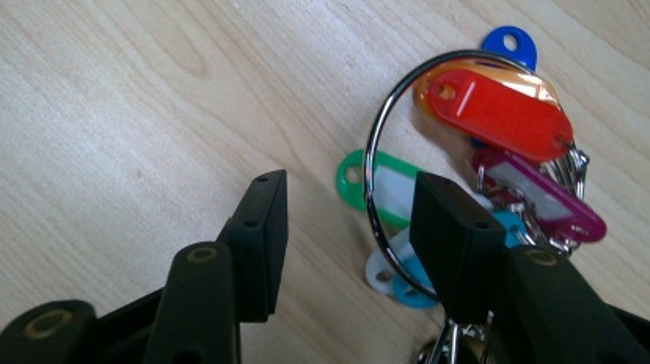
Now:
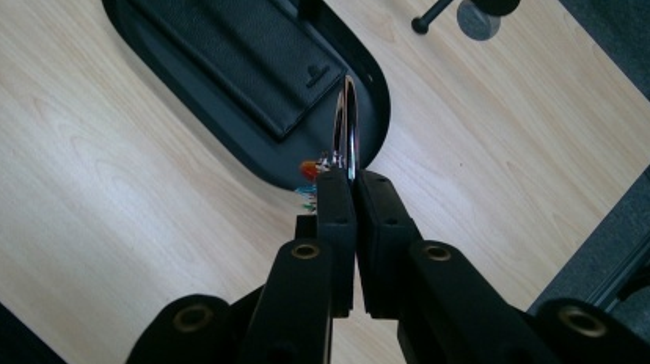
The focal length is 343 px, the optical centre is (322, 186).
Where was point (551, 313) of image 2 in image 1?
on the gripper
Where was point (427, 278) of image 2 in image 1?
on the gripper
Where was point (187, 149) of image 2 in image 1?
out of view
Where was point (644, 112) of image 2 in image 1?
out of view
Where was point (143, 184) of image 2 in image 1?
out of view
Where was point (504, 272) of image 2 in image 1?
out of view
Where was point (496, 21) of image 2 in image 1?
out of view
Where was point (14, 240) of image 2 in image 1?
out of view
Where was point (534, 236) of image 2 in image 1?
out of view
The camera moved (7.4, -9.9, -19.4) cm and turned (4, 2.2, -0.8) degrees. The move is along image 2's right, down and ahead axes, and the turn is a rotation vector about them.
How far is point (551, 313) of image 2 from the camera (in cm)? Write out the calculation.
Match in image 1: it moves with the camera, so can't triangulate
Estimated depth ≈ 5.8 cm
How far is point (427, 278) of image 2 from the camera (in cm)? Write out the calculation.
Match in image 1: it moves with the camera, so can't triangulate
Estimated depth ≈ 6.5 cm
